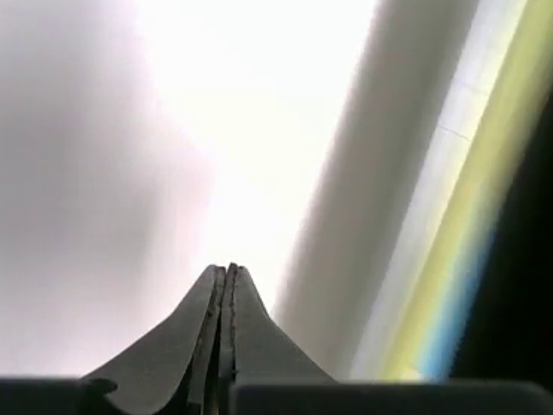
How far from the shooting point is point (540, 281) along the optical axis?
268 mm

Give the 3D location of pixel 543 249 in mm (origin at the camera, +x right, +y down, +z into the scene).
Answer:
(119, 19, 265)

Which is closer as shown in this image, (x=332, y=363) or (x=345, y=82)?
(x=345, y=82)

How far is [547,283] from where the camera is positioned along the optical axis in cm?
26.7

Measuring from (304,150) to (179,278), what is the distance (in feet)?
0.258

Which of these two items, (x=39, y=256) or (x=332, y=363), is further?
(x=332, y=363)

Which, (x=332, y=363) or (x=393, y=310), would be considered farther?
(x=332, y=363)

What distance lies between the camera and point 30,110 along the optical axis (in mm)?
229

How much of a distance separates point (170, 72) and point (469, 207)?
12.6cm

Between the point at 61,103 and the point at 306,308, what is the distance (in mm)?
139

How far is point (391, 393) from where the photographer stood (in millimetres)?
34

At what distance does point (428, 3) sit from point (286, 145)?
8.1 cm

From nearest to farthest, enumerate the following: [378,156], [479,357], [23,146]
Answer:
[23,146], [378,156], [479,357]

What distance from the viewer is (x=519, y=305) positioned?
0.271 m

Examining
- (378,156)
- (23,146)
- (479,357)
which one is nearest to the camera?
(23,146)

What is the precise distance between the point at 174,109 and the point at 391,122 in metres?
0.091

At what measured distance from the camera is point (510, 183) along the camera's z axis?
0.262 m

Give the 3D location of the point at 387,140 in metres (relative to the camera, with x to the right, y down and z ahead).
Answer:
(0.047, -0.029, 0.252)

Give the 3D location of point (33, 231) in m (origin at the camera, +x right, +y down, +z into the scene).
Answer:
(-0.104, 0.010, 0.243)

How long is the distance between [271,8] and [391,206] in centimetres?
9.9

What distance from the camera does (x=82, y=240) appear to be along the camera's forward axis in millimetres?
247

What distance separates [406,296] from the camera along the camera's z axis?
19.1 cm

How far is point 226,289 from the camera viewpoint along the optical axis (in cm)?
12.7
